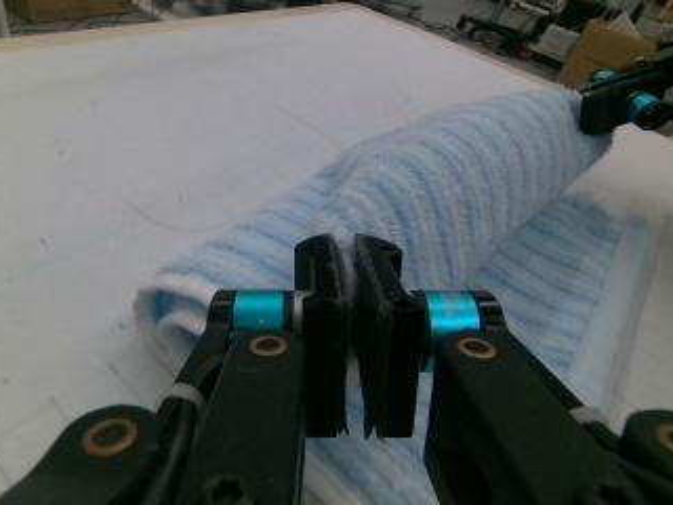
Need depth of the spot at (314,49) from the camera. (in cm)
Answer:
44.2 centimeters
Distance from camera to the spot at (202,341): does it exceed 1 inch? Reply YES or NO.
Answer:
YES
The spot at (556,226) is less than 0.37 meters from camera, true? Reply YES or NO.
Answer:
YES
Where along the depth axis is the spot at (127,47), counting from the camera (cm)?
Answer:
35.0 centimeters
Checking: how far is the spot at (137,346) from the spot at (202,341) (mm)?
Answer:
95 millimeters
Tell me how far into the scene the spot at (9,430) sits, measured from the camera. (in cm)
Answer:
12.6 centimeters
